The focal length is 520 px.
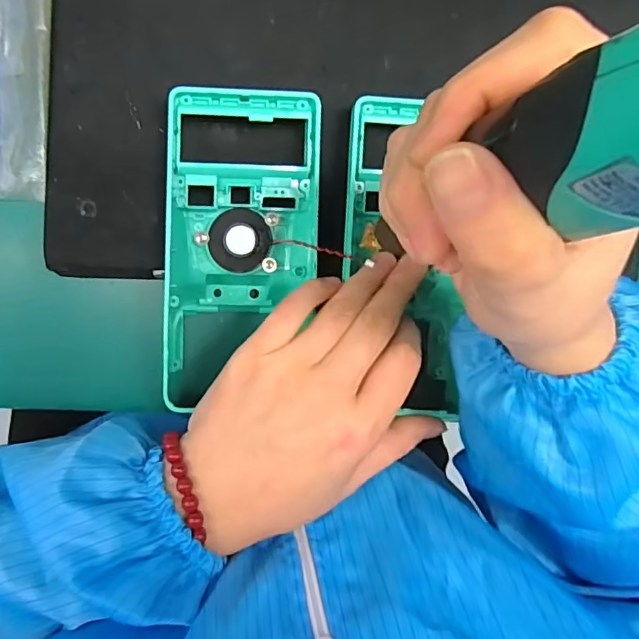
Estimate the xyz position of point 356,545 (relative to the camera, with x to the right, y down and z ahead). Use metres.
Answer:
(0.015, 0.110, 0.272)

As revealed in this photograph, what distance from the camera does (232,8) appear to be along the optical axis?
27.3 cm

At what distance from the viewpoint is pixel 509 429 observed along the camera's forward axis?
239mm

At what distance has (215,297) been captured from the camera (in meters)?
0.302

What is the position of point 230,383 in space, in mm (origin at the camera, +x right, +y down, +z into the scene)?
(-46, 30, 252)

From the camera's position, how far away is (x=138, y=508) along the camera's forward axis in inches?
9.24

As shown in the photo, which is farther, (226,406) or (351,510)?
(351,510)

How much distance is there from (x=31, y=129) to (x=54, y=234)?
6.4cm

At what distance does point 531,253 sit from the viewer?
0.453ft

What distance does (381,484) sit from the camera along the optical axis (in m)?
0.296

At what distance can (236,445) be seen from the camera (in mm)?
243

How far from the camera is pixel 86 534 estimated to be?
22.1 centimetres

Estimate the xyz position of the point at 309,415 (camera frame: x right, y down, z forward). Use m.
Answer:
(-0.007, 0.042, 0.241)

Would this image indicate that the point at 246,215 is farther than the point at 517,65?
Yes

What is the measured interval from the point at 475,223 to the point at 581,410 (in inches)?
4.68

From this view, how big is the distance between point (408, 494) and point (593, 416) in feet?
0.342

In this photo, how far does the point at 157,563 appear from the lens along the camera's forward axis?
22.6 centimetres

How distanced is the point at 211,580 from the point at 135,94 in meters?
0.248

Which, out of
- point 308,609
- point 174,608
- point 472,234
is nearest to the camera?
point 472,234

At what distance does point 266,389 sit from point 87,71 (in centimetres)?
19.8

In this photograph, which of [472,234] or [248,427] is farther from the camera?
[248,427]

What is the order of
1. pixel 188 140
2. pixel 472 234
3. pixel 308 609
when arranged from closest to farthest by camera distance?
pixel 472 234 → pixel 308 609 → pixel 188 140

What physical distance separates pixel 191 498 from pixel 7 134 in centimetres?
22.8
